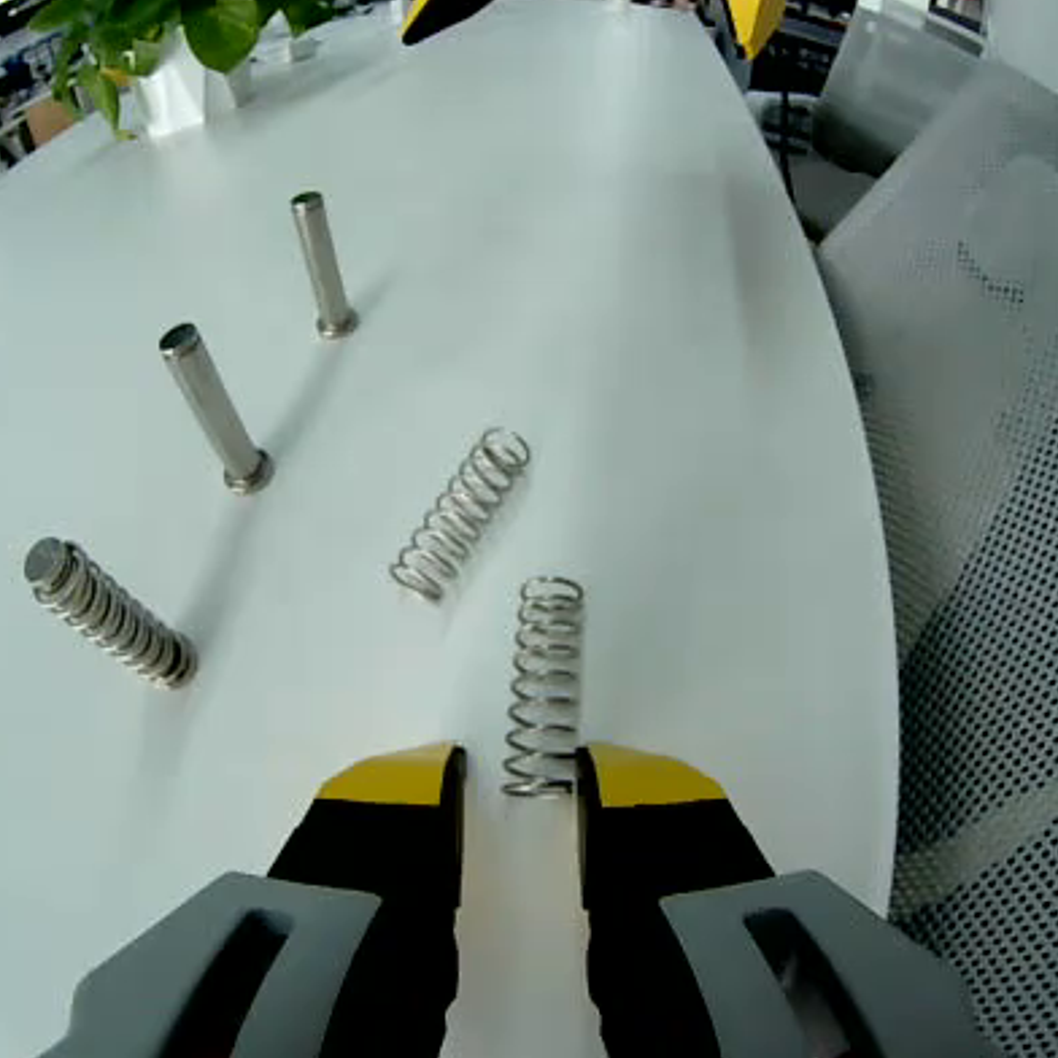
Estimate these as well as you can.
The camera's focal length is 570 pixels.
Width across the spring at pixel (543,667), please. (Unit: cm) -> It measures about 1.7 cm.
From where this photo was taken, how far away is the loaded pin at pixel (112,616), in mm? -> 105 mm.
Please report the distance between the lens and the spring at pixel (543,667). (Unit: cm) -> Roughly 13.3 cm.
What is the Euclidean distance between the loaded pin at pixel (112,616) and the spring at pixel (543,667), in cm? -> Roughly 10.3 cm.
